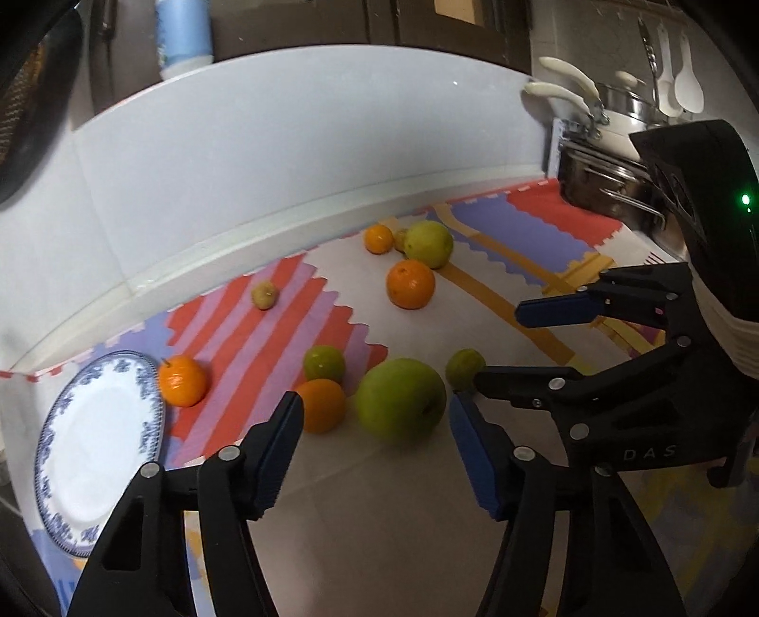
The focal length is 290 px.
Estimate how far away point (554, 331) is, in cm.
21.7
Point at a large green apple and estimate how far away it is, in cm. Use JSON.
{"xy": [399, 401], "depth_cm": 14.0}
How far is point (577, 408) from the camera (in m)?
0.09
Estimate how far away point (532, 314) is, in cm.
16.6
